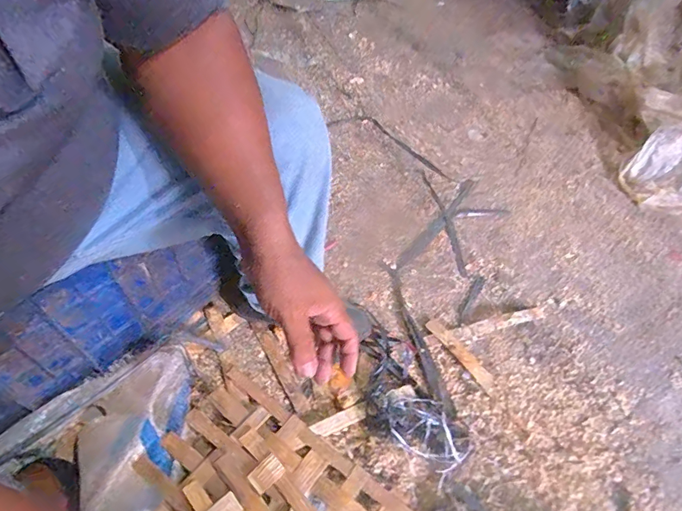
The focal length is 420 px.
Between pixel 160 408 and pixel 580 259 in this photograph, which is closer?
pixel 160 408

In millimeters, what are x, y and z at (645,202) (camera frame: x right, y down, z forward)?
(855, -149, 1173)

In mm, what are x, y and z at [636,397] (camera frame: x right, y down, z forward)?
(598, 288, 846)

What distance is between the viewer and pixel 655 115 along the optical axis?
1.269m

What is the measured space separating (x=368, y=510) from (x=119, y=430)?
0.409 meters

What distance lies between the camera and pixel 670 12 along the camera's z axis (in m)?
1.265

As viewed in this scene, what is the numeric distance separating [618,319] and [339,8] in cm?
143.8

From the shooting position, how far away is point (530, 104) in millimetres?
1409

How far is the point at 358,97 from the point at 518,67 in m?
0.733

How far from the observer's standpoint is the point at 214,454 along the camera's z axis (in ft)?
2.231

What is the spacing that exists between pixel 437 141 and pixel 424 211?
303 millimetres

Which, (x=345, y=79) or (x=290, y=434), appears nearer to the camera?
(x=290, y=434)

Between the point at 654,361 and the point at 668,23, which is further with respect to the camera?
the point at 668,23

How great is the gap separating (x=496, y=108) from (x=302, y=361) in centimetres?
134.1

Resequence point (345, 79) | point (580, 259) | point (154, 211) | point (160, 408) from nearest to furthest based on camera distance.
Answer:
1. point (154, 211)
2. point (160, 408)
3. point (580, 259)
4. point (345, 79)

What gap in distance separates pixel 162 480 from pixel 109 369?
0.641ft

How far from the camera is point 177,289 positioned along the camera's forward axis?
74.0 cm

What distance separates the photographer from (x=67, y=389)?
667 mm

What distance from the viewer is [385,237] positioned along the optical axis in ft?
3.430

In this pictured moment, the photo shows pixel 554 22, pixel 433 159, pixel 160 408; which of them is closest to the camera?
pixel 160 408

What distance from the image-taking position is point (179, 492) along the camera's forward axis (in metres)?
0.640

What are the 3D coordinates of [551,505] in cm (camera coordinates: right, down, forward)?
(35.5, 42.1, 70.4)

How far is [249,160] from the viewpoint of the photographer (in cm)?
38.8
